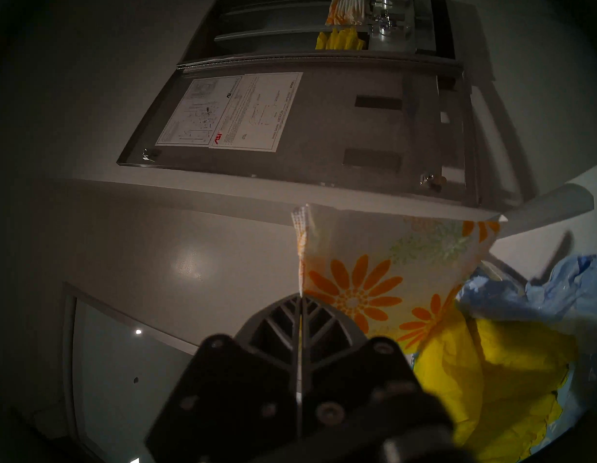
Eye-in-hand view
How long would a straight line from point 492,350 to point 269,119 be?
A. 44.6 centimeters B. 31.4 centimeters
A

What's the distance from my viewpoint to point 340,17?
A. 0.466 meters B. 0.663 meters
A

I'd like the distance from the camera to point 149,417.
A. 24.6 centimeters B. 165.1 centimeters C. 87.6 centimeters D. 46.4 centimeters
B

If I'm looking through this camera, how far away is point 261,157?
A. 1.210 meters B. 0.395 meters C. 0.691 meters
B

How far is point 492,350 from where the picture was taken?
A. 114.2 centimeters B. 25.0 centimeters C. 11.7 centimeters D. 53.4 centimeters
C

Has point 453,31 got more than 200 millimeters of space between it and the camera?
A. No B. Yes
B

